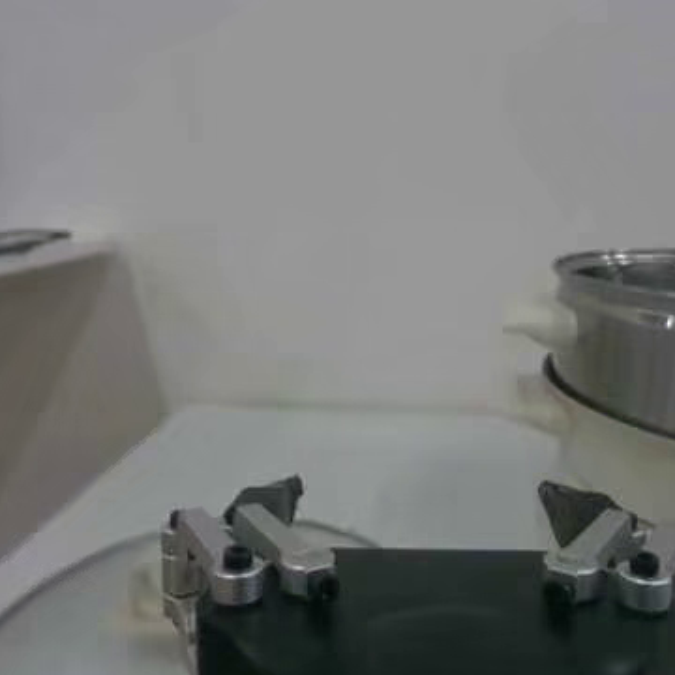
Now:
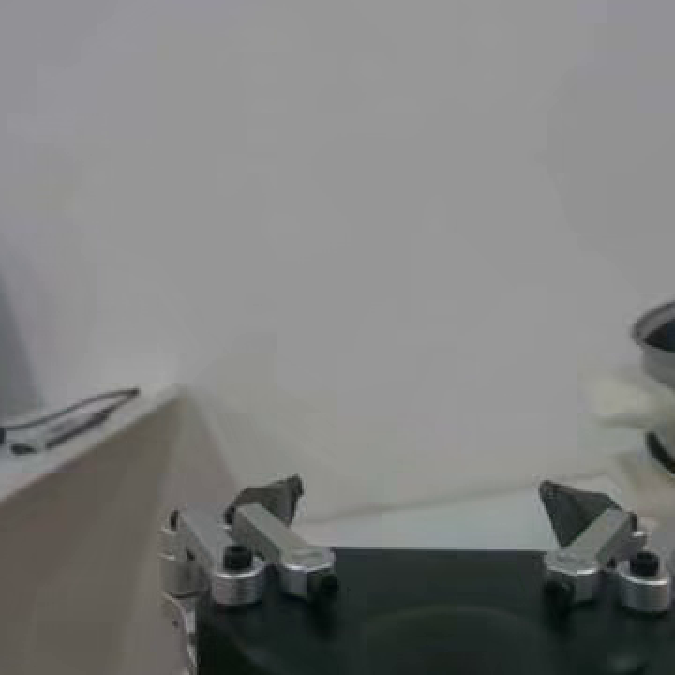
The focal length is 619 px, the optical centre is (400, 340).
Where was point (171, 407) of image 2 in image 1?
[100, 260]
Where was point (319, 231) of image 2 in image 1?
[287, 118]
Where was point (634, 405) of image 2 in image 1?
[538, 320]
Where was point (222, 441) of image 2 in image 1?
[146, 307]
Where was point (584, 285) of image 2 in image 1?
[528, 232]
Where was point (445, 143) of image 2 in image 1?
[429, 60]
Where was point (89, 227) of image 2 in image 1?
[47, 56]
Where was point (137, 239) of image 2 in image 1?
[97, 80]
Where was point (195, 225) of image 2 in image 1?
[161, 81]
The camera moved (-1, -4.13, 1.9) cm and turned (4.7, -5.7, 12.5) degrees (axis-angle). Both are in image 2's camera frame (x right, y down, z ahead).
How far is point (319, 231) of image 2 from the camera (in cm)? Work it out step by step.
Match in image 1: (287, 118)
Lens distortion: small
With the camera's turn undone = (287, 118) rotated by (-4.7, 5.7, -12.5) degrees = (313, 198)
Shift in y = 198 − 231 = -33 px
Pixels from centre = 198 − 340 = -142 px
Depth = (focal length × move down − pixels from centre × move ahead) / shift = (619 × (-4.13) − (-142) × 1.9) / (-33) = (-2556.47 − (-269.8)) / (-33) = -2286.67 / (-33) = 69.3 cm
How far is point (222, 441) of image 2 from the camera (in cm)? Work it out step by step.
Match in image 1: (146, 307)
Lens distortion: small
With the camera's turn undone = (146, 307) rotated by (-4.7, 5.7, -12.5) degrees = (219, 405)
Shift in y = 405 − 441 = -36 px
Pixels from centre = 405 − 340 = 65 px
Depth = (focal length × move down − pixels from centre × move ahead) / shift = (619 × (-4.13) − 65 × 1.9) / (-36) = (-2556.47 − 123.5) / (-36) = -2679.97 / (-36) = 74.4 cm
